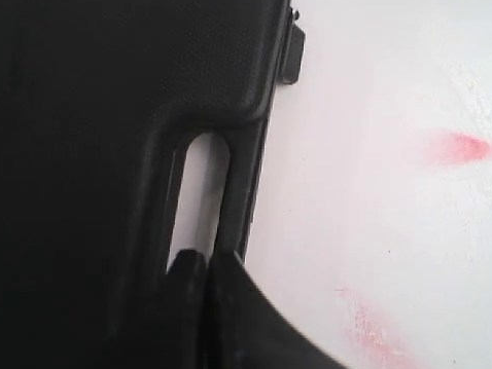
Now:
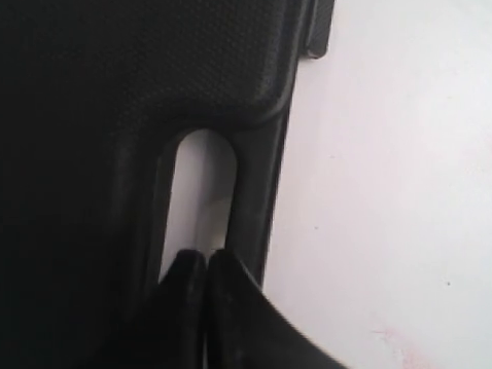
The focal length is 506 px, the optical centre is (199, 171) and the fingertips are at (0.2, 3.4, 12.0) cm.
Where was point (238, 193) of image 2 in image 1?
[229, 181]
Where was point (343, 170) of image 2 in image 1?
[310, 167]
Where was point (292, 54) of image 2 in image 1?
[270, 73]
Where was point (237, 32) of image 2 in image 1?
[230, 55]
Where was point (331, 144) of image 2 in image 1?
[302, 148]
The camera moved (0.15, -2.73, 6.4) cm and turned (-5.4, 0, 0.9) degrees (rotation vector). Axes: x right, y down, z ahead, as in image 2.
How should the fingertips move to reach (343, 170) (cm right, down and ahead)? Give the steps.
Match in image 1: (310, 167)
Lens distortion: small
Corrected for the turn = (310, 167) rotated by (5.4, 0, -0.9) degrees = (310, 117)
Shift in y = 117 − 170 = -53 px
Pixels from centre = 117 − 171 = -54 px
Depth = (focal length × move down − pixels from centre × move ahead) ÷ shift = (506 × (-2.73) − (-54) × 6.4) ÷ (-53) = (-1381.38 − (-345.6)) ÷ (-53) = -1035.78 ÷ (-53) = 19.5 cm
Right of the camera = (x − centre x) × depth ÷ focal length = (343 − 199) × 19.5 ÷ 506 = 5.5 cm
Down from the camera = (y − centre y) × depth ÷ focal length = (170 − 171) × 19.5 ÷ 506 = 0.0 cm
From the fingertips = (right, down, depth) − fingertips = (5.5, 0.0, 19.5) − (0.2, 3.4, 12.0) = (5.3, -3.4, 7.5) cm
Is that point where the fingertips would close? no
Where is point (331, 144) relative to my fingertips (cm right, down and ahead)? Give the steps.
Match in image 1: (302, 148)
Lens distortion: small
Corrected for the turn = (302, 148) rotated by (5.4, 0, -0.9) degrees = (302, 98)
Shift in y = 98 − 144 = -46 px
Pixels from centre = 98 − 171 = -73 px
Depth = (focal length × move down − pixels from centre × move ahead) ÷ shift = (506 × (-2.73) − (-73) × 6.4) ÷ (-46) = (-1381.38 − (-467.2)) ÷ (-46) = -914.18 ÷ (-46) = 19.9 cm
Right of the camera = (x − centre x) × depth ÷ focal length = (331 − 199) × 19.9 ÷ 506 = 5.2 cm
Down from the camera = (y − centre y) × depth ÷ focal length = (144 − 171) × 19.9 ÷ 506 = -1.1 cm
From the fingertips = (right, down, depth) − fingertips = (5.2, -1.1, 19.9) − (0.2, 3.4, 12.0) = (5.0, -4.5, 7.9) cm
Is that point where the fingertips would close? no
